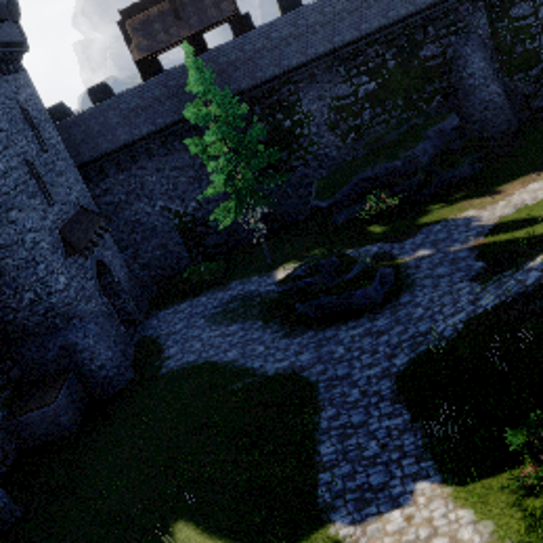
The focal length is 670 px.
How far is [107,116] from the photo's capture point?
125 feet

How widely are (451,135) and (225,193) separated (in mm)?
12866

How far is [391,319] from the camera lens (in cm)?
2243

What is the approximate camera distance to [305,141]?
39.8 metres

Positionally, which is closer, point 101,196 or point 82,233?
point 82,233

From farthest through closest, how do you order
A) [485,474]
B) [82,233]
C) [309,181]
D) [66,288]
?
[309,181], [82,233], [66,288], [485,474]

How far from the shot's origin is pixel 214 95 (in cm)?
3112

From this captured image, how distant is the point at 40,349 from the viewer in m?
27.3

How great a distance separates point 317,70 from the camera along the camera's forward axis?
38692 mm

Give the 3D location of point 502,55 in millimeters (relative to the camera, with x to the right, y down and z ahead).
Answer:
(12255, -11372, 39063)

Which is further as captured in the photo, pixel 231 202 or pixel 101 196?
pixel 101 196

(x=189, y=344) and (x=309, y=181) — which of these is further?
(x=309, y=181)

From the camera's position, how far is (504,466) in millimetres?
14600

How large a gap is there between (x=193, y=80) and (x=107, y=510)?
19569 mm

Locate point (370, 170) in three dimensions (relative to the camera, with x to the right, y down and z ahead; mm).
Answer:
(4747, -4798, 34804)

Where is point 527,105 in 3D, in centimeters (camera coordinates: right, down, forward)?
(1401, -891, 3994)

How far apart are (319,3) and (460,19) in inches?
299

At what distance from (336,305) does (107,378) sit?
9900mm

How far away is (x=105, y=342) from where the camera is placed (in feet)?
90.3

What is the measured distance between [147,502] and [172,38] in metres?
26.8

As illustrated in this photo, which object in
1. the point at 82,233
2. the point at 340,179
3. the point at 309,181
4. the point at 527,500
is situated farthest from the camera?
the point at 309,181

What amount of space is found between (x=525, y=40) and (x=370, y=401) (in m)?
27.6

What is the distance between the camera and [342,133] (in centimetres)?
3981
